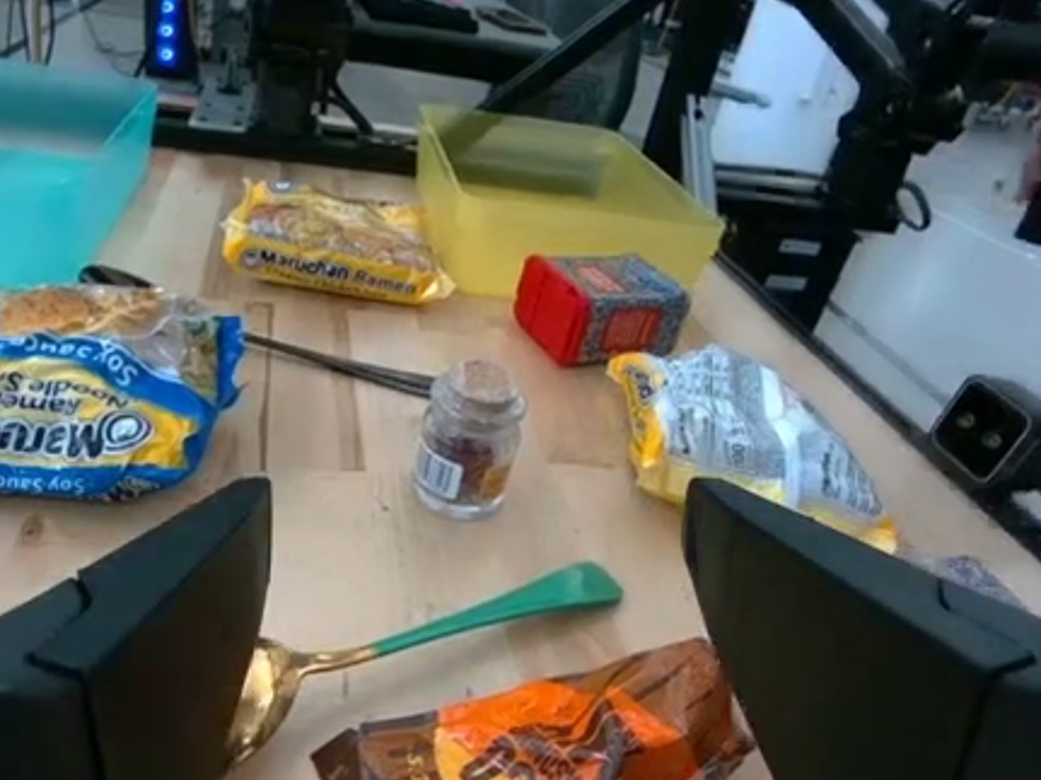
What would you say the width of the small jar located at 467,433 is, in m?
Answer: Around 0.039m, I'd say.
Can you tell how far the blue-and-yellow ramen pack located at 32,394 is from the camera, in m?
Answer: Approximately 0.302m.
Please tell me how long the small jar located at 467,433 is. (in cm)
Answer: Looks like 6.6cm.
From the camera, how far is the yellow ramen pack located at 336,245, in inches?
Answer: Around 18.6in.
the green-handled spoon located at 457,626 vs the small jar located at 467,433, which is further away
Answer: That's the small jar.
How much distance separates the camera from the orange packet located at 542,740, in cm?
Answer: About 22.6cm.
